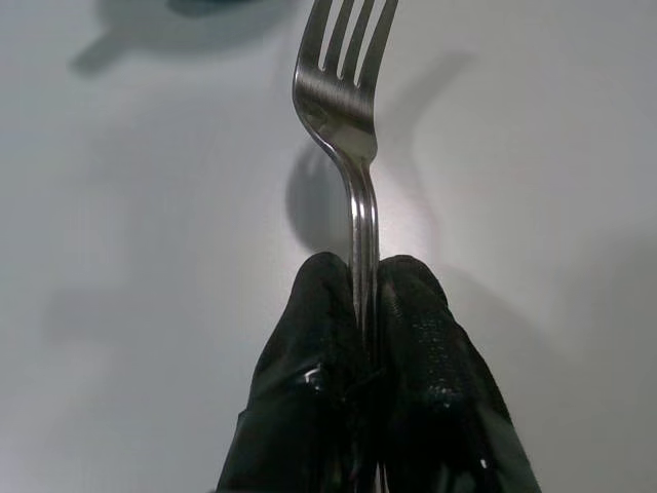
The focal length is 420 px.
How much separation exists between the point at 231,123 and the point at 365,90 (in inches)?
1.83

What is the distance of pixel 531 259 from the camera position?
0.400 feet

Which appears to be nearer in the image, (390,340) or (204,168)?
(390,340)

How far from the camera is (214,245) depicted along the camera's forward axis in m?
0.13

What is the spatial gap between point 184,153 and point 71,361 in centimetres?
7.3

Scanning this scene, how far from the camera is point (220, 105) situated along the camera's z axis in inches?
5.61

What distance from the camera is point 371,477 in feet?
0.22

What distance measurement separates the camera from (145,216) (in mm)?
136

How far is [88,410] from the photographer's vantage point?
0.12m

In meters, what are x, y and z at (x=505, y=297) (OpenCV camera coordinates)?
(0.049, 0.016, 0.117)

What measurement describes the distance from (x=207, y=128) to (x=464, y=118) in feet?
0.28

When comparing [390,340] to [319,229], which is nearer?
[390,340]

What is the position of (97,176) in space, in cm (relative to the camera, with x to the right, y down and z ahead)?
(-7.9, -2.2, 14.0)

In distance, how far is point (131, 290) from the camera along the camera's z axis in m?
0.13

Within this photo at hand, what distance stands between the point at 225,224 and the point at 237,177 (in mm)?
16

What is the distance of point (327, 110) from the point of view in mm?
121

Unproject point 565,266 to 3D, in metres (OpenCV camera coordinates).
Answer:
(0.068, 0.007, 0.120)

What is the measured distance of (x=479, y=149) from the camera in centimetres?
13.5

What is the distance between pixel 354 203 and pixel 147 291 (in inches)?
2.88

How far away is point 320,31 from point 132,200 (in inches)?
3.21
